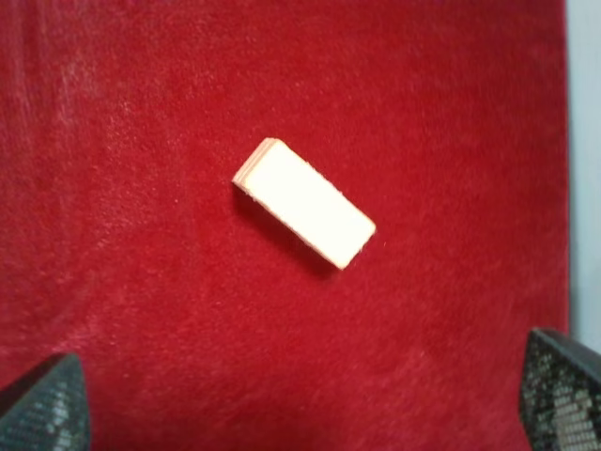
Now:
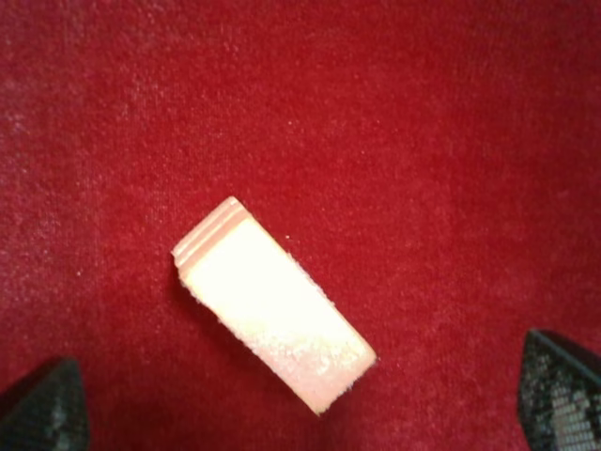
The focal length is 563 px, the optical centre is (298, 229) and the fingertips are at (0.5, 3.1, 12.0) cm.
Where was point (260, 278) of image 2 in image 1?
[291, 179]
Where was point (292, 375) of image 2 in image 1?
[320, 242]
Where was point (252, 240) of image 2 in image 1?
[283, 156]
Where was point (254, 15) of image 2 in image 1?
[262, 16]
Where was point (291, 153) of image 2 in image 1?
[301, 105]
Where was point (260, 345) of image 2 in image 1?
[296, 224]
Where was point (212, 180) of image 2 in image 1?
[252, 130]
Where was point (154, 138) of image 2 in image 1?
[211, 107]
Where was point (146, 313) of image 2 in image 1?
[221, 224]
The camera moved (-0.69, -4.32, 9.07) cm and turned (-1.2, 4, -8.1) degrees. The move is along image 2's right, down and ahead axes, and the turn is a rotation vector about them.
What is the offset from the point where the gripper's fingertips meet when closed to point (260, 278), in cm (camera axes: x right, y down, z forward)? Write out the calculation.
Same point in image 1: (291, 179)
Lens distortion: small
With the camera's turn undone = (291, 179) rotated by (1.2, -4, 8.1) degrees = (260, 164)
Shift in y = 164 − 278 = -114 px
Pixels from centre = 164 − 229 = -65 px
Depth = (focal length × move down − pixels from centre × move ahead) / shift = (563 × (-4.32) − (-65) × 9.07) / (-114) = (-2432.16 − (-589.55)) / (-114) = -1842.61 / (-114) = 16.2 cm
Right of the camera = (x − centre x) × depth / focal length = (260 − 298) × 16.2 / 563 = -1.1 cm
Down from the camera = (y − centre y) × depth / focal length = (278 − 229) × 16.2 / 563 = 1.4 cm
Offset = (right, down, depth) − fingertips = (-1.1, 1.4, 16.2) − (0.5, 3.1, 12.0) = (-1.6, -1.7, 4.2) cm
Between the fingers? no
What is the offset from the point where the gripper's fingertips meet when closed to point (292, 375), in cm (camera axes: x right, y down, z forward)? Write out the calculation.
Same point in image 1: (320, 242)
Lens distortion: small
With the camera's turn undone = (320, 242) rotated by (1.2, -4, 8.1) degrees = (280, 230)
Shift in y = 230 − 375 = -145 px
Pixels from centre = 230 − 229 = 1 px
Depth = (focal length × move down − pixels from centre × move ahead) / shift = (563 × (-4.32) − 1 × 9.07) / (-145) = (-2432.16 − 9.07) / (-145) = -2441.23 / (-145) = 16.8 cm
Right of the camera = (x − centre x) × depth / focal length = (292 − 298) × 16.8 / 563 = -0.2 cm
Down from the camera = (y − centre y) × depth / focal length = (375 − 229) × 16.8 / 563 = 4.4 cm
Offset = (right, down, depth) − fingertips = (-0.2, 4.4, 16.8) − (0.5, 3.1, 12.0) = (-0.7, 1.3, 4.8) cm
Between the fingers? no
